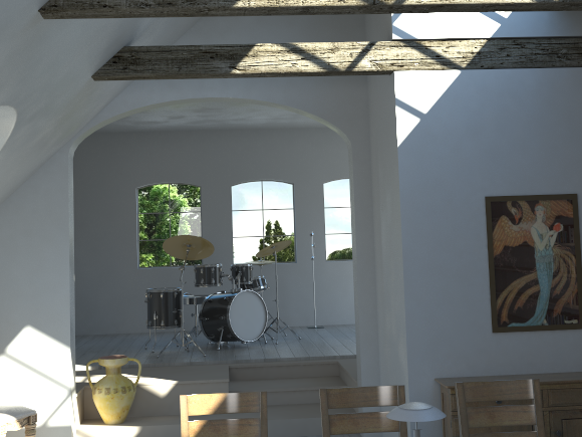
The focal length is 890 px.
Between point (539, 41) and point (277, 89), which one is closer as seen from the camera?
point (539, 41)

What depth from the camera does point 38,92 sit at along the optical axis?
6047mm

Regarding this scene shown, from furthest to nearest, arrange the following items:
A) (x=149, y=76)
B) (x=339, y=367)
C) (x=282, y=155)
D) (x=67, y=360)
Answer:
(x=282, y=155)
(x=339, y=367)
(x=67, y=360)
(x=149, y=76)

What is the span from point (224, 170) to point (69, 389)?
19.1ft

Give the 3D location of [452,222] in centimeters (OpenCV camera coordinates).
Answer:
(125, 3, 693)

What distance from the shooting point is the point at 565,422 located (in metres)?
6.61

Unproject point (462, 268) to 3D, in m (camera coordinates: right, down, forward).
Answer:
(1.32, 0.38, 6.92)

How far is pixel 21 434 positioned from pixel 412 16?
4.89 meters

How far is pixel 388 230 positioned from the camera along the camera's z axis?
24.4 feet

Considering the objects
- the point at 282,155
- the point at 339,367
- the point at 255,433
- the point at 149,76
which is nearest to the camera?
the point at 255,433

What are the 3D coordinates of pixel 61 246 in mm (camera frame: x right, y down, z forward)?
(-2042, 248, 7949)

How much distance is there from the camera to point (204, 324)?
11.1 m

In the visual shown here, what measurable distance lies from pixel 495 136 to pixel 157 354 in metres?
5.29

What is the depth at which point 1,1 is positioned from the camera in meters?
4.31

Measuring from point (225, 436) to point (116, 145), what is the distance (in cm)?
889

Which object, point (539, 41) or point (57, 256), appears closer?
point (539, 41)

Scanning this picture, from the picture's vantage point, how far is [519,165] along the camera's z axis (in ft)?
22.9

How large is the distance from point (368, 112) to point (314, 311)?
17.6 ft

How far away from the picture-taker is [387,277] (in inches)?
297

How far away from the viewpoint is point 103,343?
1191 centimetres

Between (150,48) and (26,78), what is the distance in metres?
1.40

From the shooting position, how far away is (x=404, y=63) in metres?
6.95
